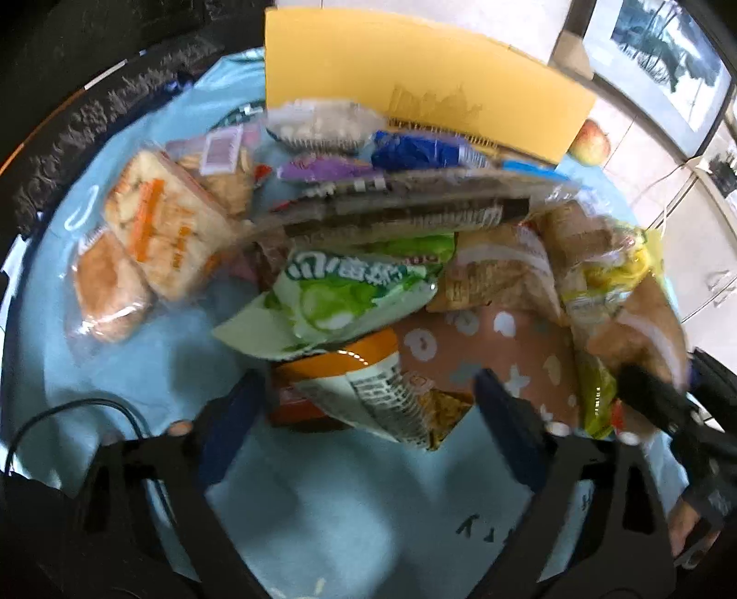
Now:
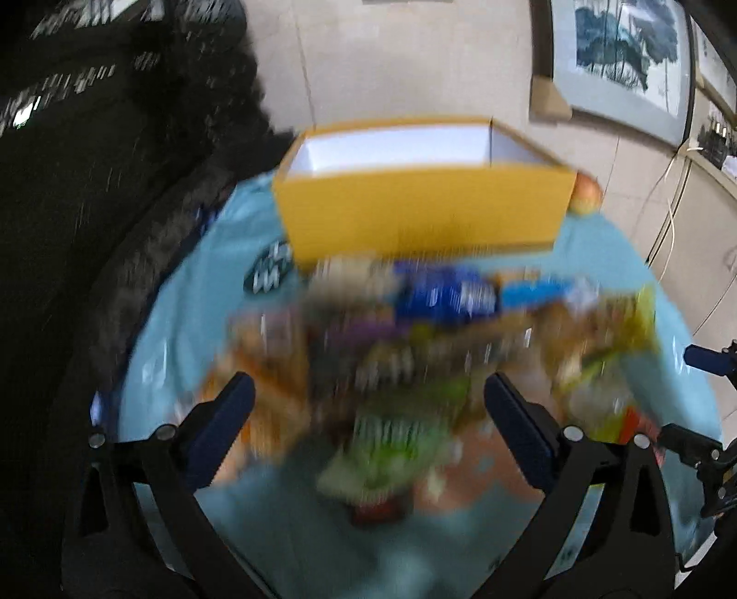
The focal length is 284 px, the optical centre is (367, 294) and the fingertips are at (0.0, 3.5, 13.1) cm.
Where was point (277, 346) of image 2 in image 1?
[218, 163]
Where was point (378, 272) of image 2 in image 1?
[360, 110]
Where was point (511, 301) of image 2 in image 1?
[514, 167]
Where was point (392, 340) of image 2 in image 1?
[363, 174]
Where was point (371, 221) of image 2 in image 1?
[365, 69]
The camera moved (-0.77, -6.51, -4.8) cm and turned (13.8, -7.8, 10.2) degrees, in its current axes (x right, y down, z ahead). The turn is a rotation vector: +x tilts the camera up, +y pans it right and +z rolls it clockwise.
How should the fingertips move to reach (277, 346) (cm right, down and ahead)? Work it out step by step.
Same point in image 1: (218, 163)
Lens distortion: too large to triangulate
Depth ≈ 20.7 cm
Right of the camera ≈ -6.9 cm
Down from the camera ≈ 4.0 cm
Offset = (right, down, depth) - fingertips = (-6.9, 4.0, 20.7) - (0.0, 3.5, 13.1) = (-6.9, 0.5, 7.6) cm
Would closing now pinch that exact spot? no
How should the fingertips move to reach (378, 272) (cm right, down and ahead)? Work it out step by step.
Same point in image 1: (360, 110)
Lens distortion: too large to triangulate
Depth ≈ 23.8 cm
Right of the camera = (x - centre x) × depth / focal length = (378 - 367) × 23.8 / 284 = 0.9 cm
Down from the camera = (y - centre y) × depth / focal length = (272 - 294) × 23.8 / 284 = -1.8 cm
Offset = (right, down, depth) - fingertips = (0.9, -1.8, 23.8) - (0.0, 3.5, 13.1) = (0.9, -5.3, 10.7) cm
Would closing now pinch that exact spot? no
